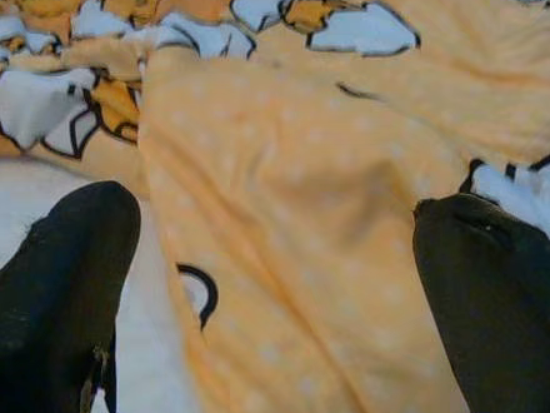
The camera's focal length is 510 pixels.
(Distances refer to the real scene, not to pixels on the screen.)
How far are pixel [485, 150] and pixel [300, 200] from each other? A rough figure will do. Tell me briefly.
Roughly 0.17 meters.

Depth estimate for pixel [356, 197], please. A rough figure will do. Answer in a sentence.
It's roughly 0.31 meters from the lens.

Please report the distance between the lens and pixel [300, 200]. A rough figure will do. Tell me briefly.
Roughly 0.32 meters.

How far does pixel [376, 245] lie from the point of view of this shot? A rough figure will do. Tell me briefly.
Depth: 0.31 meters.

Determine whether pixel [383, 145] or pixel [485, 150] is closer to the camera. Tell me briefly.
Pixel [383, 145], by the look of it.

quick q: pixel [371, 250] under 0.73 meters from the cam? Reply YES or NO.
YES

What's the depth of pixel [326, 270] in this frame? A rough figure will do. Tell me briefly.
Around 0.30 meters.

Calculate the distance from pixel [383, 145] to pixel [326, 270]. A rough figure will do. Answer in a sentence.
That's roughly 0.08 meters.

